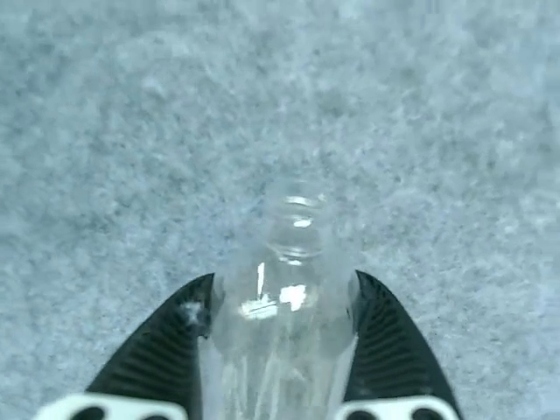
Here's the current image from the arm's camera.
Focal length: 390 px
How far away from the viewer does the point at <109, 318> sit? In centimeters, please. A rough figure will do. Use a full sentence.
The distance from the camera to the point at <109, 318> is 14 centimeters.
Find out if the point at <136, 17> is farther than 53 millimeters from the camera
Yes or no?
yes
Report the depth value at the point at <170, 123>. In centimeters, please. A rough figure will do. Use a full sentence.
Relative to the camera, the point at <170, 123> sits at a depth of 11 centimeters.
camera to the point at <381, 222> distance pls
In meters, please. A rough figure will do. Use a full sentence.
In this image, the depth of the point at <381, 222> is roughly 0.12 meters.
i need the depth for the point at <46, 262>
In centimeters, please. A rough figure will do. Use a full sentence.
The range from the camera to the point at <46, 262> is 13 centimeters.
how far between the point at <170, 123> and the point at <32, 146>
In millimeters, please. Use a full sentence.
The vector from the point at <170, 123> to the point at <32, 146> has a length of 41 millimeters.
